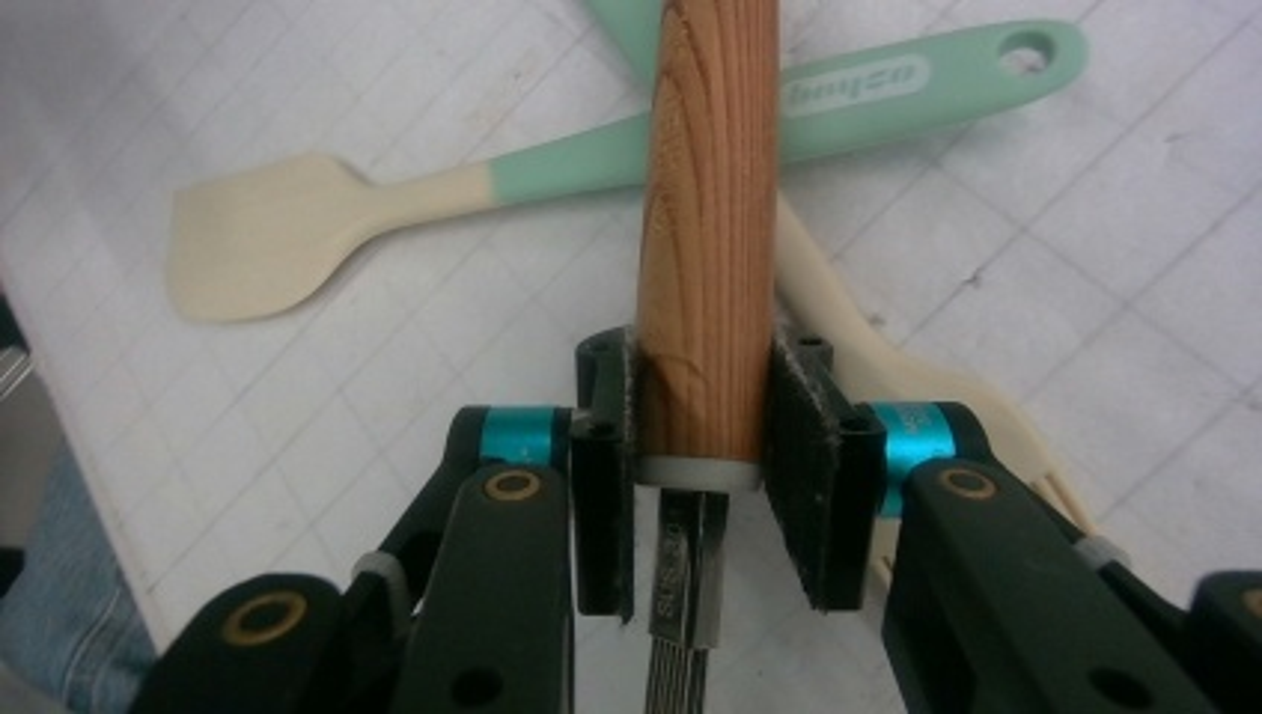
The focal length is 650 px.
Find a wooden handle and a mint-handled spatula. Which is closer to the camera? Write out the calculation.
Wooden handle: at (703, 313), depth ≈ 7.9 cm
Mint-handled spatula: at (275, 224), depth ≈ 16.1 cm
Compare the depths: 7.9 < 16.1
Answer: wooden handle
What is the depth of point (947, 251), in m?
0.113
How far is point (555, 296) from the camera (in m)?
0.136
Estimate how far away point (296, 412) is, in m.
0.151
